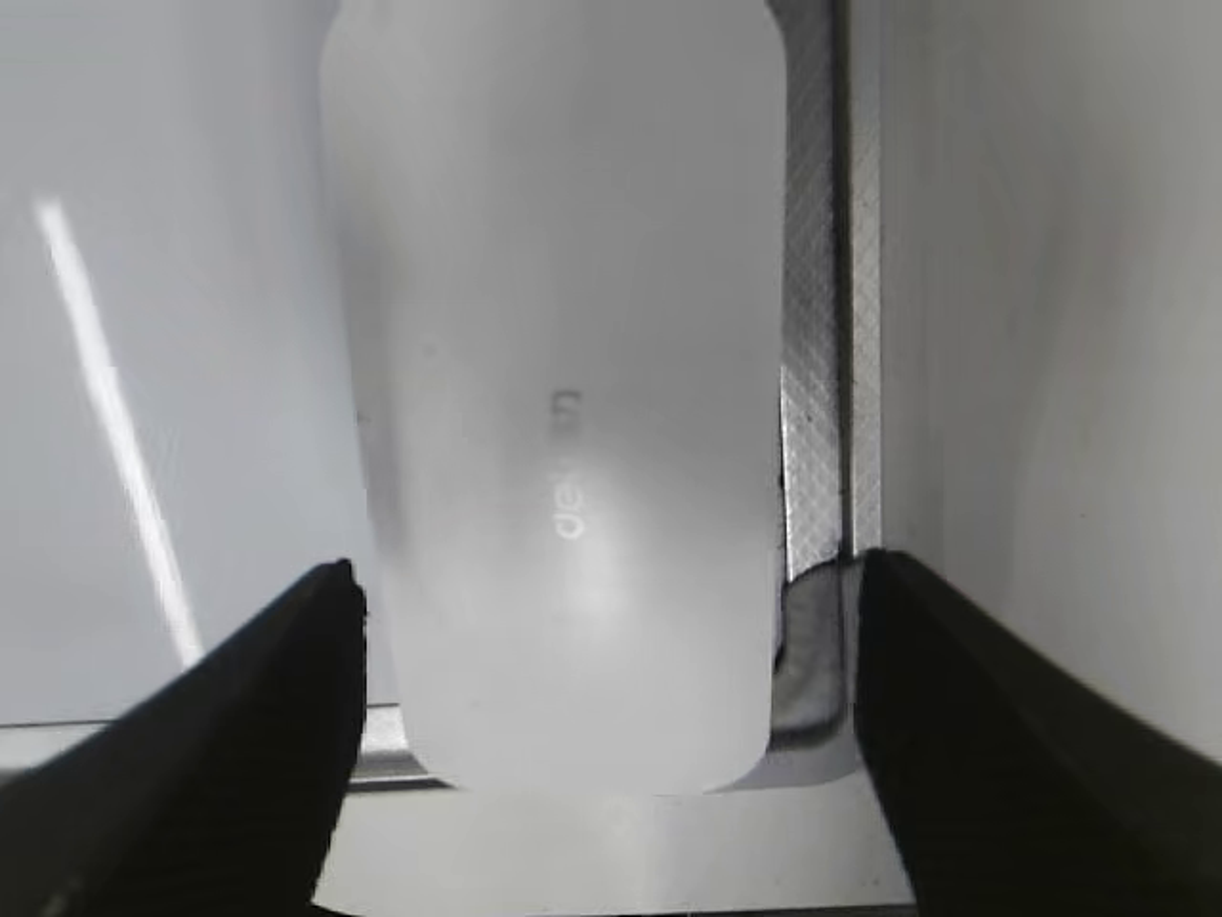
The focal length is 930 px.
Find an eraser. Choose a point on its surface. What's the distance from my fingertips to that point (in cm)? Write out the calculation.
Where the fingertips would meet: at (606, 620), depth ~ 12.1 cm
Eraser: at (554, 383), depth ~ 13.5 cm
Ahead = object depth - fingertip depth = 13.5 - 12.1 = 1.4 cm
Right of the fingertips ~ -0.8 cm
Down from the fingertips ~ -3.1 cm
Straight-line distance = sqrt(ahead**2 + right**2 + down**2) = sqrt(1.4**2 + (-0.8)**2 + (-3.1)**2) = 3.5 cm
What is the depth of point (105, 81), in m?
0.16
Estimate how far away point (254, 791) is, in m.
0.09
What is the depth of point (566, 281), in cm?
13.1
